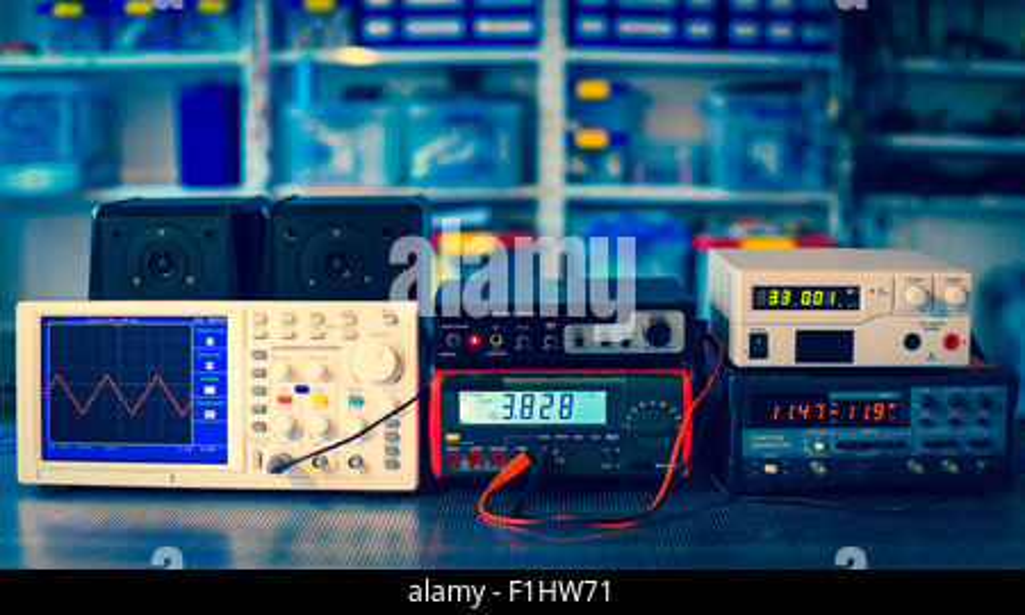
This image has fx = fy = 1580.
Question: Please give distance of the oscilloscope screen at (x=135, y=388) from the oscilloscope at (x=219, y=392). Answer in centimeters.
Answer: About 8.3 cm, straight-line.

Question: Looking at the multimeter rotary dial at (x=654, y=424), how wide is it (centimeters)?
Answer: Maybe 4.9 cm.

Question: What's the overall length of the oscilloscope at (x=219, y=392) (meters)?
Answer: Around 0.374 m long.

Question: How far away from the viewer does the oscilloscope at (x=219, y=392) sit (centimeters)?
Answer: That's 148.6 cm.

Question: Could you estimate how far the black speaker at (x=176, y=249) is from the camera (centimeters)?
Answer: The depth is 154.1 cm.

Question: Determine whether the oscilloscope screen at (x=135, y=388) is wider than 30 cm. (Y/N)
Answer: N

